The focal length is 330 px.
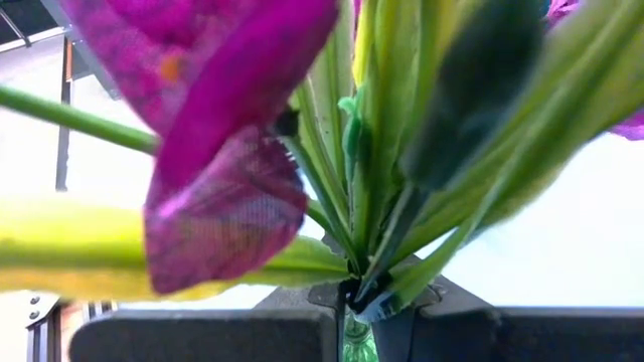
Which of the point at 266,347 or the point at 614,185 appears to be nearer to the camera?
the point at 266,347

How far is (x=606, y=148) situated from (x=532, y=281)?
24.0 cm

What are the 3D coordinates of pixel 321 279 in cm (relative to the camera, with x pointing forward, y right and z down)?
(7.1, -0.1, 2.1)

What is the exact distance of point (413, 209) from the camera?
0.075m

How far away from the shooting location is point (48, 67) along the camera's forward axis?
9.156ft

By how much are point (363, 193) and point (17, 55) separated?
174.29 inches

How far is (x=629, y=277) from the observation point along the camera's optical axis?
0.312 meters

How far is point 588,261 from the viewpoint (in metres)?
0.327

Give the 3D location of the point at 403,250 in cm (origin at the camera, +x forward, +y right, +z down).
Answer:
(7.9, 1.9, 1.6)

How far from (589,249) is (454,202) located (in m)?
0.359

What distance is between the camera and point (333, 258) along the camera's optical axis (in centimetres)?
8.0

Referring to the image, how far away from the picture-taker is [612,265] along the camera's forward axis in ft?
1.053

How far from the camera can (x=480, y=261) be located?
34.3cm

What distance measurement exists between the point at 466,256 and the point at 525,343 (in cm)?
34.6

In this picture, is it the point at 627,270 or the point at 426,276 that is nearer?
the point at 426,276

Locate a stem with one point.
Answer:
(377,266)

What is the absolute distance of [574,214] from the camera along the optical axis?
0.366m

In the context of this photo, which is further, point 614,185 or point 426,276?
point 614,185
